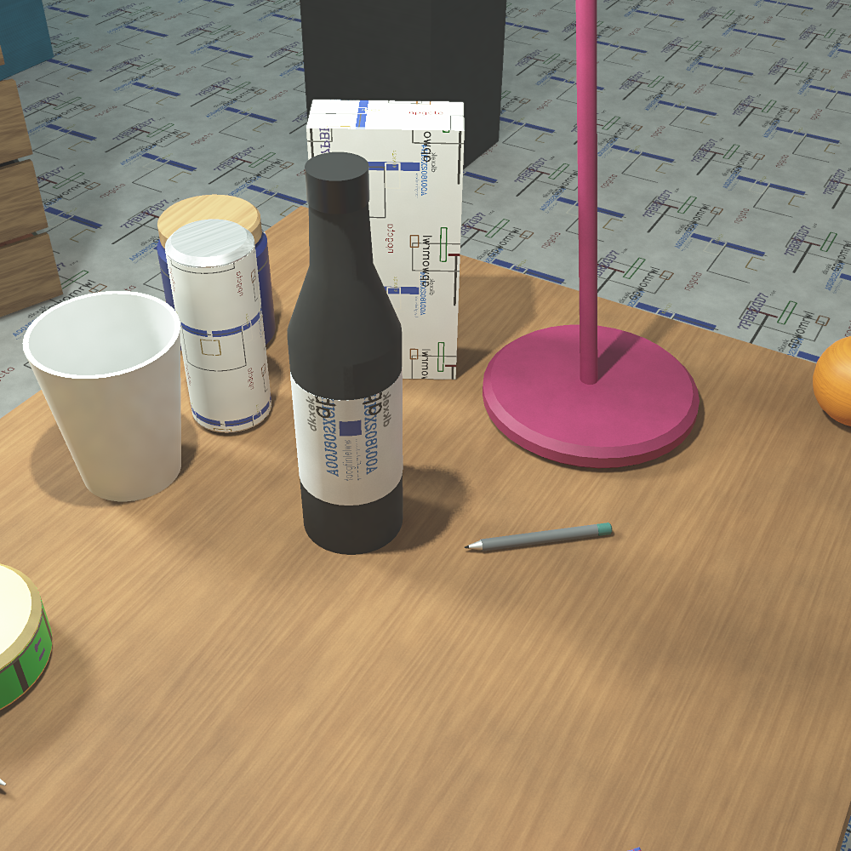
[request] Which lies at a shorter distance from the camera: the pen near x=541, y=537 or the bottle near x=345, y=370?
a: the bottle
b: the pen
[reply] a: the bottle
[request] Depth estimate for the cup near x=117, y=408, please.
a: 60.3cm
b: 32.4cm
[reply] a: 60.3cm
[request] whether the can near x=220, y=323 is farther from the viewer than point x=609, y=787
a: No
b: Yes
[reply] b: Yes
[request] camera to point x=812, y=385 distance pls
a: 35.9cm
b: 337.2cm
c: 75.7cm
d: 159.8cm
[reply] c: 75.7cm
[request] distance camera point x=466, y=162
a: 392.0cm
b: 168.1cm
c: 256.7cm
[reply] c: 256.7cm
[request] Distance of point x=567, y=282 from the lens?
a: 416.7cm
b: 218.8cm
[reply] b: 218.8cm
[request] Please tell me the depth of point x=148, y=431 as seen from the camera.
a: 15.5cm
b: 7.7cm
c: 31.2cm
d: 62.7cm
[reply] d: 62.7cm
